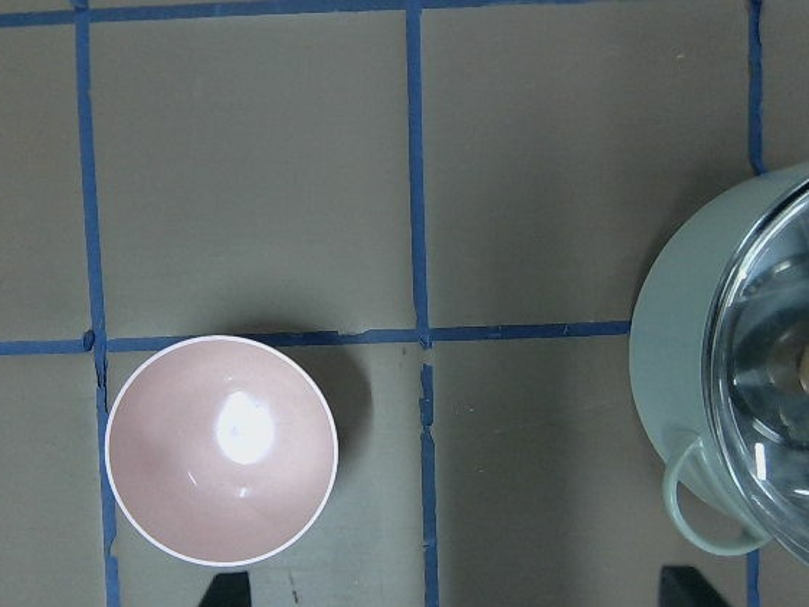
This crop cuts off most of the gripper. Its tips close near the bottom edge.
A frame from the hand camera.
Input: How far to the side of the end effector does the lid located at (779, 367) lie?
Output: About 8.6 in to the right, I think.
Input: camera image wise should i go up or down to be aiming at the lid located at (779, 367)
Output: Up.
